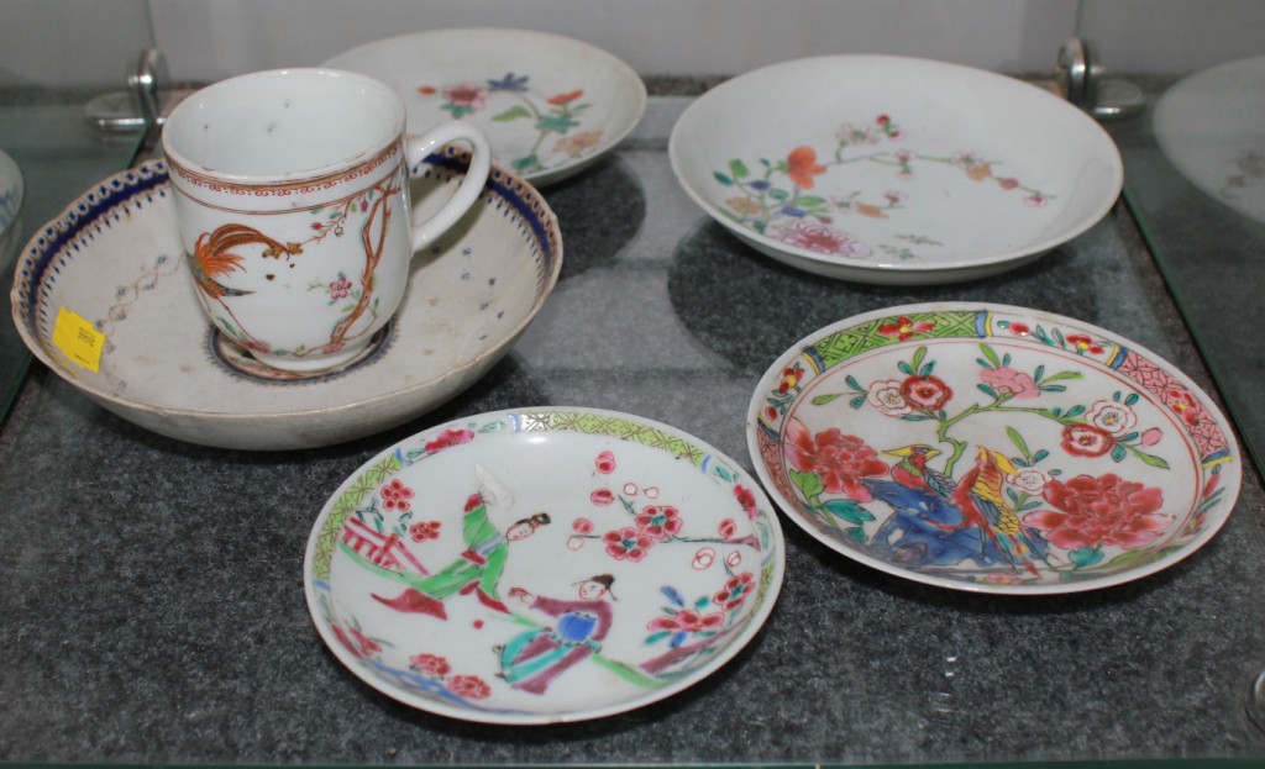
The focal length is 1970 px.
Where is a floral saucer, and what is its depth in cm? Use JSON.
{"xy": [220, 391], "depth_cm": 50.4}
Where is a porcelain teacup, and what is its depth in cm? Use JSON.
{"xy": [304, 207], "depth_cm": 46.9}
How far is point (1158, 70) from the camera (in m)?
0.618
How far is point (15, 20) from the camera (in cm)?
59.2
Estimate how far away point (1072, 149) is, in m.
0.597
